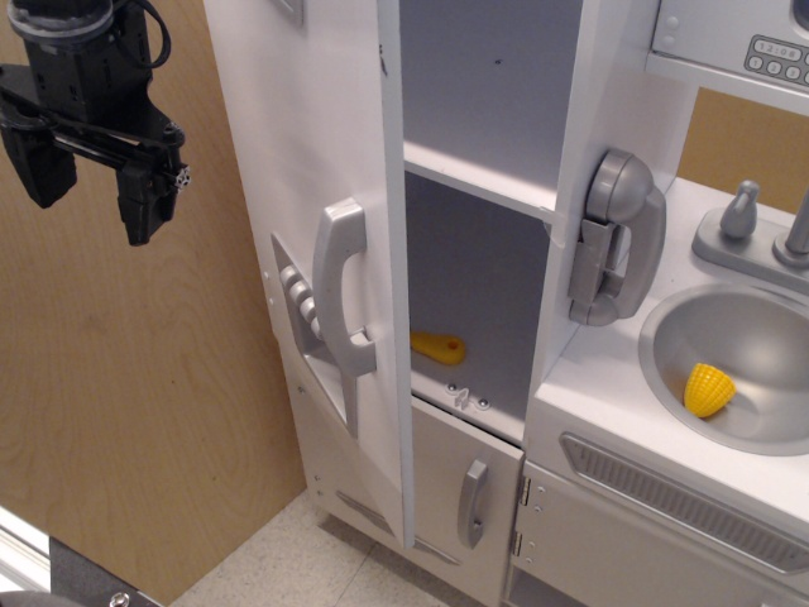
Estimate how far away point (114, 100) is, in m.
0.34
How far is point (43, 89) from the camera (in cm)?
33.0
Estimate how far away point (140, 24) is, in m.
0.34
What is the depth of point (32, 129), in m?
0.36
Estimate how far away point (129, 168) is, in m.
0.34
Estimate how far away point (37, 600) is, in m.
0.26
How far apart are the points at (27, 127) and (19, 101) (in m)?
0.01
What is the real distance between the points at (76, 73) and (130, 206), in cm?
6.5
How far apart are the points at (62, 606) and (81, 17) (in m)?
0.22
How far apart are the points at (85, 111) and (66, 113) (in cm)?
1.2
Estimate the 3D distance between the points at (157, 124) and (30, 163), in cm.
7.4
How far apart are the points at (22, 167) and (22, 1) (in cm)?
9.5
